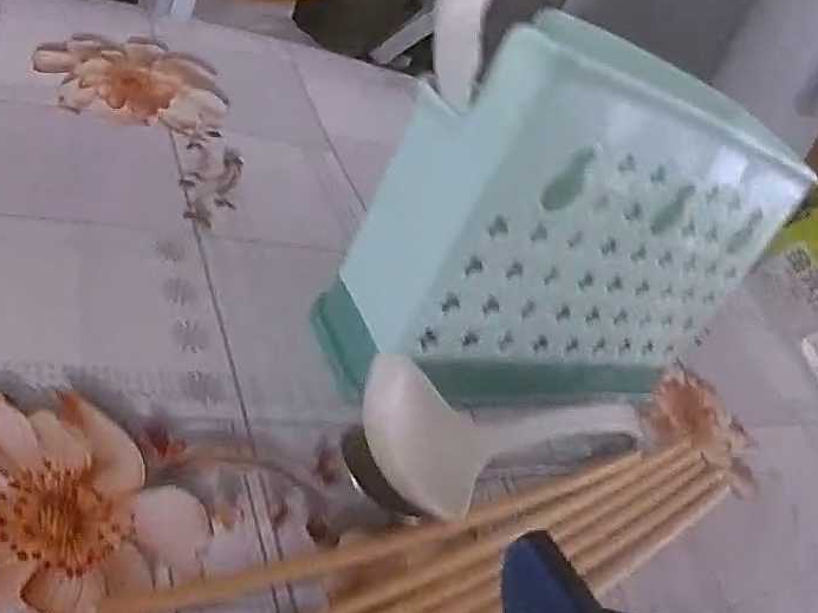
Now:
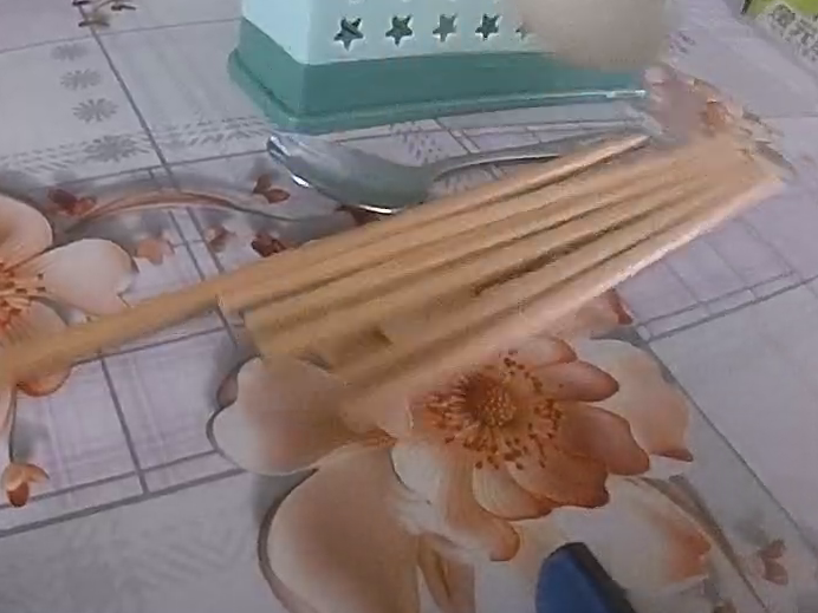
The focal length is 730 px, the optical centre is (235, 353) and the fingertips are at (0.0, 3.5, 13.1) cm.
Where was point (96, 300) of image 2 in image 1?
[177, 554]
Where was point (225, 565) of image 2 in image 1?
out of view
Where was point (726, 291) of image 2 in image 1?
out of view
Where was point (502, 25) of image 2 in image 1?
[554, 344]
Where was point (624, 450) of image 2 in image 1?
out of view
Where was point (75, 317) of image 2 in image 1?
[159, 569]
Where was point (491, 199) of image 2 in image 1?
[504, 517]
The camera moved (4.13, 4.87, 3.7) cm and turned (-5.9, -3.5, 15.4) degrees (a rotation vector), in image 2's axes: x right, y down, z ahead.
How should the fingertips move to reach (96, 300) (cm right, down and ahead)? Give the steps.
Match in image 1: (177, 554)
Lens distortion: small
Corrected for the turn = (177, 554) rotated by (5.9, 3.5, -15.4) degrees = (266, 478)
Disparity in y = 478 − 300 = 178 px
Pixels from centre = 478 − 353 = 125 px
Depth = (focal length × move down − pixels from centre × move ahead) ÷ disparity = (730 × 4.87 − 125 × 3.7) ÷ 178 = (3555.1 − 462.5) ÷ 178 = 3092.6 ÷ 178 = 17.4 cm
Right of the camera = (x − centre x) × depth ÷ focal length = (96 − 235) × 17.4 ÷ 730 = -3.3 cm
Down from the camera = (y − centre y) × depth ÷ focal length = (300 − 353) × 17.4 ÷ 730 = -1.3 cm
Offset = (right, down, depth) − fingertips = (-3.3, -1.3, 17.4) − (0.0, 3.5, 13.1) = (-3.3, -4.8, 4.3) cm
Between the fingers? no
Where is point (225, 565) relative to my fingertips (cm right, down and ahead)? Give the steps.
Match in image 1: out of view, so can't triangulate
Estimated depth ≈ 12.5 cm
Right of the camera = (x − centre x) × depth ÷ focal length = (225 − 235) × 12.5 ÷ 730 = -0.2 cm
Down from the camera = (y − centre y) × depth ÷ focal length = (565 − 353) × 12.5 ÷ 730 = 3.6 cm
Offset = (right, down, depth) − fingertips = (-0.2, 3.6, 12.5) − (0.0, 3.5, 13.1) = (-0.2, 0.1, -0.6) cm
Between the fingers? yes
